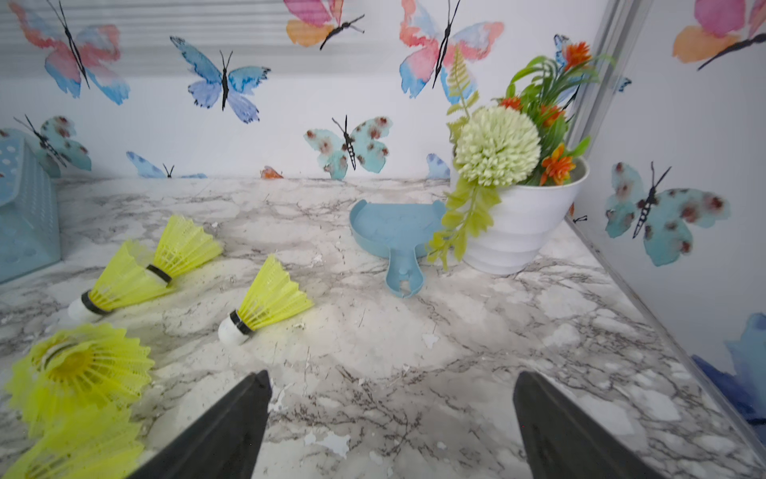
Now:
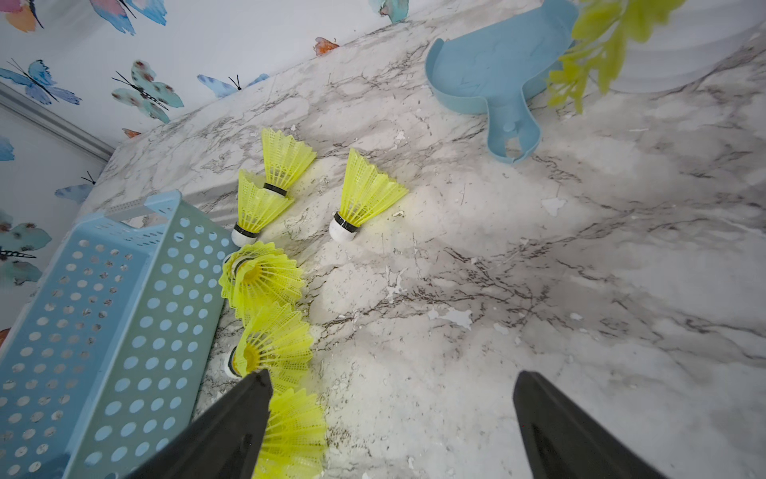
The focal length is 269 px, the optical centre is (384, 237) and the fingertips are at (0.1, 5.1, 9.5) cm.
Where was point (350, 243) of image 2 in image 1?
[238, 348]
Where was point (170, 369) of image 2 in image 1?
out of view
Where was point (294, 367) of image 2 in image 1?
out of view
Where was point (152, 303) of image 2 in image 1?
out of view
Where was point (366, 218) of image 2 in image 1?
[264, 322]
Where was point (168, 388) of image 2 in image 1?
out of view
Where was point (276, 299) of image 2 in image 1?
[102, 405]
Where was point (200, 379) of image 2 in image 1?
out of view
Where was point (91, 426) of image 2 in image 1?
out of view
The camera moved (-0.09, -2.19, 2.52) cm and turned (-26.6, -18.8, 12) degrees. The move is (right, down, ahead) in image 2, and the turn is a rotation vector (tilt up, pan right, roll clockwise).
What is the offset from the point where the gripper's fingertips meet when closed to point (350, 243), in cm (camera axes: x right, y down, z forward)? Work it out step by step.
In image 1: (238, 348)
Lens distortion: small, but non-square pixels can throw off triangulation
Estimated depth ≈ 26.6 cm
Right of the camera = (x - centre x) * depth / focal length = (350 - 384) * 26.6 / 269 = -3.4 cm
Down from the camera = (y - centre y) * depth / focal length = (243 - 237) * 26.6 / 269 = 0.6 cm
From the fingertips = (right, down, depth) - fingertips = (-3.4, 0.6, 26.6) - (0.1, 5.1, 9.5) = (-3.5, -4.5, 17.1) cm
Would the fingertips close on that exact spot? no
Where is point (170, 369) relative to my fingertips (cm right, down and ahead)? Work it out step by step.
In image 1: out of view, so can't triangulate
Estimated depth ≈ 23.6 cm
Right of the camera ≈ -18.9 cm
Down from the camera ≈ 10.8 cm
From the fingertips = (right, down, depth) - fingertips = (-18.9, 10.8, 23.6) - (0.1, 5.1, 9.5) = (-19.0, 5.7, 14.1) cm
Would the fingertips close on that exact spot? no
